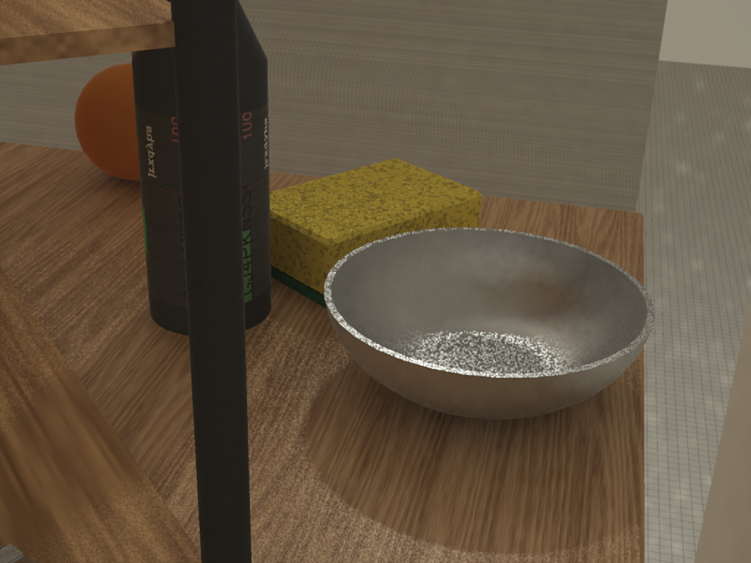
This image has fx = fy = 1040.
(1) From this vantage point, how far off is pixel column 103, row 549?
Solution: 34.8 centimeters
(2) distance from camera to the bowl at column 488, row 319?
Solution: 50.0 centimeters
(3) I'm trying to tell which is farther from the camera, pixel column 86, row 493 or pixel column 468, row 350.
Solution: pixel column 468, row 350
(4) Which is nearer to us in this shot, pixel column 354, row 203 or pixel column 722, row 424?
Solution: pixel column 354, row 203
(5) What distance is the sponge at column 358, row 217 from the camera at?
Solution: 53.0 centimeters
